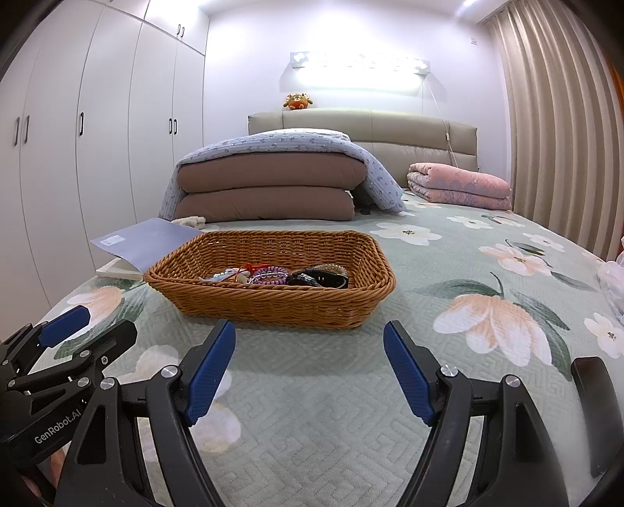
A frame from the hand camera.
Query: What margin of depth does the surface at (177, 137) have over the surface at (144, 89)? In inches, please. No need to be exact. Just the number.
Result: 20
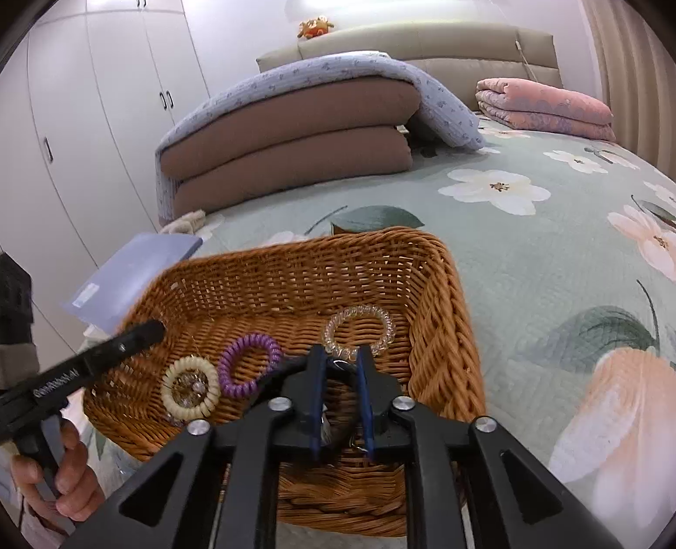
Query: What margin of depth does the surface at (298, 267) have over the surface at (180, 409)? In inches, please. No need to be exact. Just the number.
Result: 3
